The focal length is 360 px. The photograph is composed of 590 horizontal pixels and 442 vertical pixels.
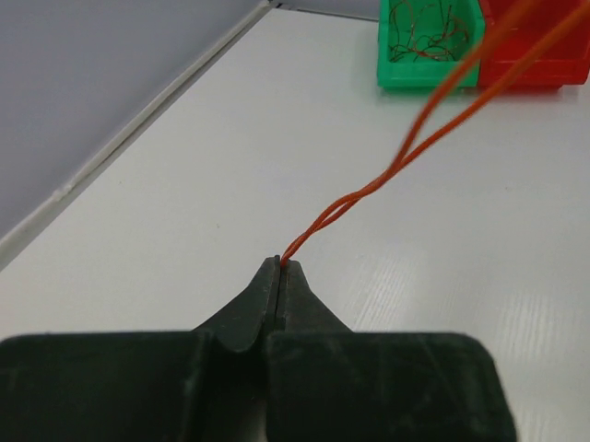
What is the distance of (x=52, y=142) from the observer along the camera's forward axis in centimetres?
44.0

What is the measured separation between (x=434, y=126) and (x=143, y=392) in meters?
0.471

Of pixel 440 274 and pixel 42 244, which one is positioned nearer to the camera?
pixel 440 274

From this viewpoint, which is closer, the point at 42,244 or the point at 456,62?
the point at 42,244

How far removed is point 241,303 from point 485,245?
1.035ft

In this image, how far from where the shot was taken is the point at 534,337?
0.292m

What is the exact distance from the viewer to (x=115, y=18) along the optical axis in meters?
0.457

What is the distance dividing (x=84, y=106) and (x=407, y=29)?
478mm

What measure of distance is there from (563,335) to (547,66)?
31.3cm

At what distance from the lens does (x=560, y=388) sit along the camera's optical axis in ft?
0.885

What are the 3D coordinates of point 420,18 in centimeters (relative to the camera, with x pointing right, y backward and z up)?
(18.5, -53.8, 31.2)

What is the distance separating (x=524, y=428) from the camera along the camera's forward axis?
25.8 centimetres

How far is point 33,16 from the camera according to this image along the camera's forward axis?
379mm

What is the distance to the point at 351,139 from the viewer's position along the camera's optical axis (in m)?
0.446

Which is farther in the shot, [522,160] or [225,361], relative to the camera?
[522,160]

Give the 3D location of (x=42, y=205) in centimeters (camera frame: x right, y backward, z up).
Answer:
(-32.2, -45.1, 2.6)

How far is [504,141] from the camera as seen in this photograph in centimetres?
41.6

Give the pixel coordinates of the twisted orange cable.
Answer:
(369, 189)
